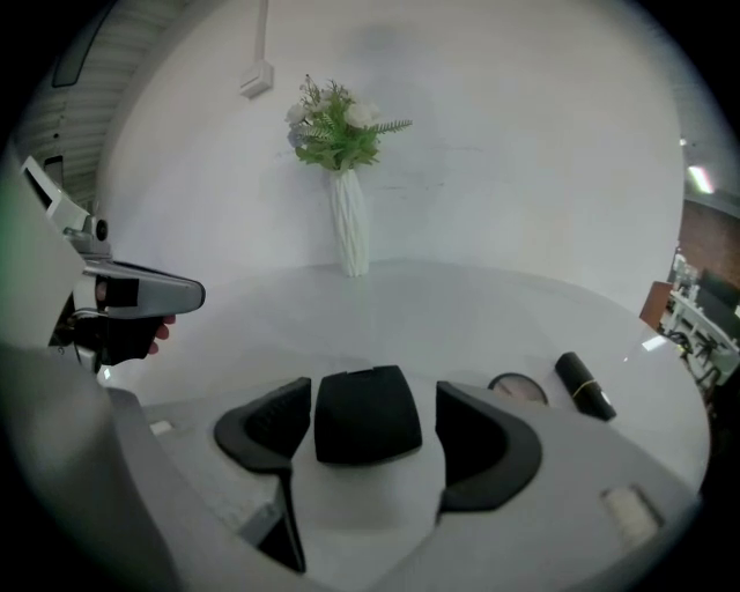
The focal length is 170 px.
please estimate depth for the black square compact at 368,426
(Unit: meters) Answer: 0.091 meters.
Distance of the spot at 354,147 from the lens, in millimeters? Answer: 226 millimeters.
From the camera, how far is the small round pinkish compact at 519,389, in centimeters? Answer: 9.8 centimeters.
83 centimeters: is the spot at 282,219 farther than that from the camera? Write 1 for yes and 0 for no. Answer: 0
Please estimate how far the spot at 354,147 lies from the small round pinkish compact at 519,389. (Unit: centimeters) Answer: 35.6 centimeters.
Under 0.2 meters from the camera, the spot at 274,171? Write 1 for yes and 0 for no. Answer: 0
